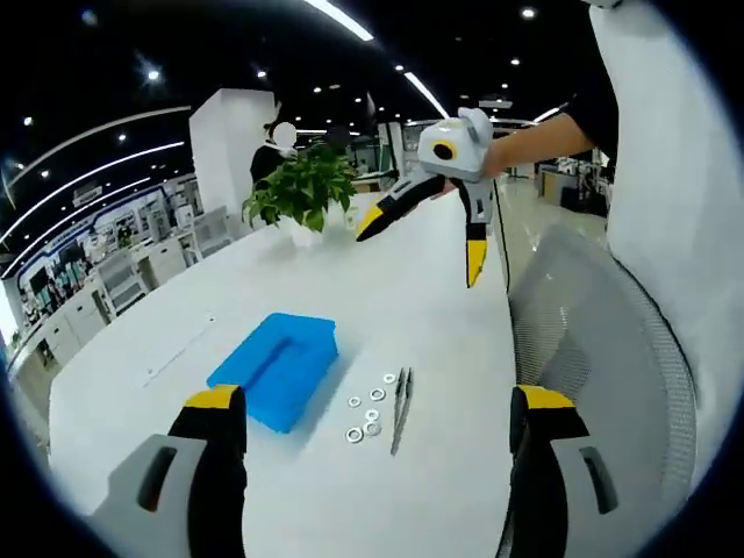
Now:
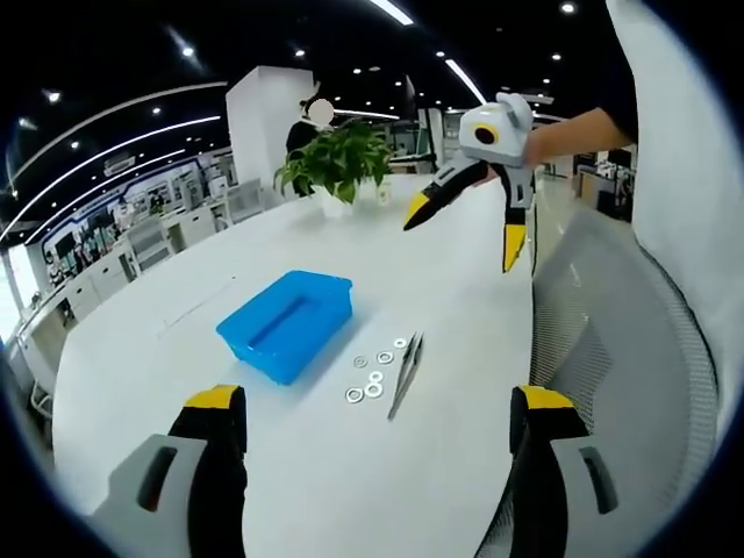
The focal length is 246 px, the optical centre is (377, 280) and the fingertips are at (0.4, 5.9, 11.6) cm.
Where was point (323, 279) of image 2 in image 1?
[305, 321]
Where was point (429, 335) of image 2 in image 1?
[416, 367]
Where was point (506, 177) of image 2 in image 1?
[465, 191]
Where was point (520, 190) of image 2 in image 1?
[479, 204]
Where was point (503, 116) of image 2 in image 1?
[463, 132]
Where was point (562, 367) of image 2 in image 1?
[544, 379]
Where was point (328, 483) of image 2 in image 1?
[339, 519]
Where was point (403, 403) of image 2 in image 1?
[402, 438]
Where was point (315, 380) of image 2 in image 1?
[313, 425]
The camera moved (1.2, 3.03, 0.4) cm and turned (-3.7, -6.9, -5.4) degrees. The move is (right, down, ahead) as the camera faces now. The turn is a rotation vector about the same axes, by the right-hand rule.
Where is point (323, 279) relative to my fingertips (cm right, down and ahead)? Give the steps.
Same point in image 1: (305, 321)
Lens distortion: small
With the camera's turn undone = (305, 321) rotated by (3.7, 6.9, 5.4) degrees = (334, 299)
Disparity in y = 299 - 279 = 20 px
Pixels from centre = 299 - 280 = 19 px
Depth = (focal length * move down - pixels from centre * move ahead) / disparity = (246 * 3.03 - 19 * 0.4) / 20 = (745.38 - 7.6) / 20 = 737.78 / 20 = 36.9 cm
Right of the camera = (x - centre x) * depth / focal length = (323 - 377) * 36.9 / 246 = -8.1 cm
Down from the camera = (y - centre y) * depth / focal length = (279 - 280) * 36.9 / 246 = -0.1 cm
Offset = (right, down, depth) - fingertips = (-8.1, -0.1, 36.9) - (0.4, 5.9, 11.6) = (-8.5, -6.0, 25.3) cm
Between the fingers? no
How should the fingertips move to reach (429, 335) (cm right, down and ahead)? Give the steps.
Same point in image 1: (416, 367)
Lens distortion: too large to triangulate
Depth by eye ≈ 30.3 cm
Right of the camera ≈ 6.7 cm
Down from the camera ≈ 7.0 cm
Offset = (right, down, depth) - fingertips = (6.7, 7.0, 30.3) - (0.4, 5.9, 11.6) = (6.3, 1.1, 18.7) cm
Between the fingers? no
